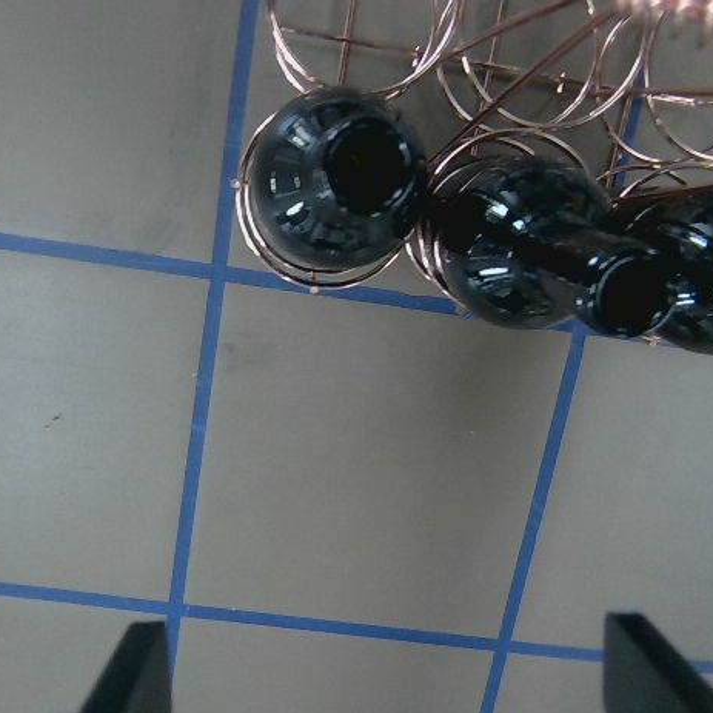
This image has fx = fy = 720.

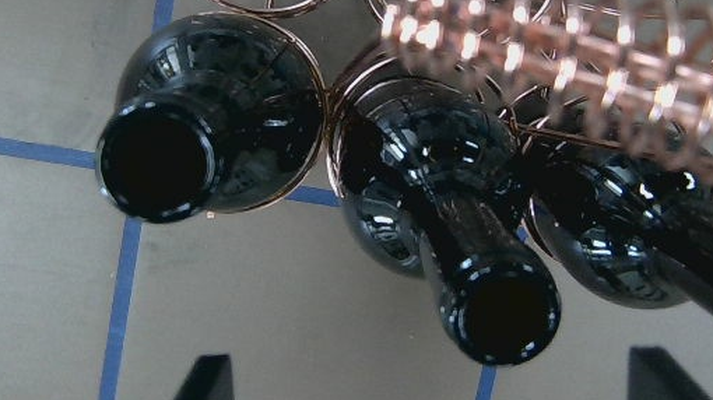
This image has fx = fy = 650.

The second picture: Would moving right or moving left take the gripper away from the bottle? right
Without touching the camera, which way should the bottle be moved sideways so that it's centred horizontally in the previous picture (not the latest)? left
